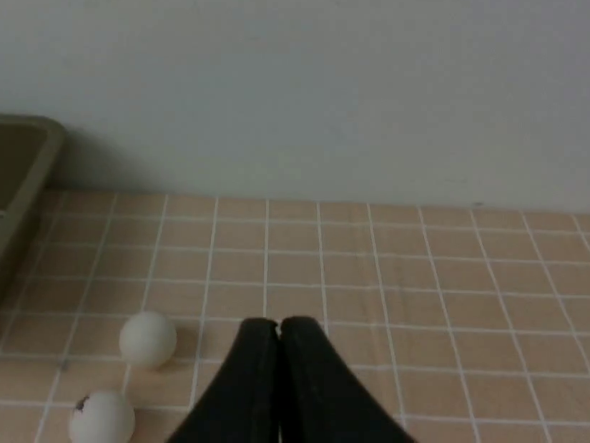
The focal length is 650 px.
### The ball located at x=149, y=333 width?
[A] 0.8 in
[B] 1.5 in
B

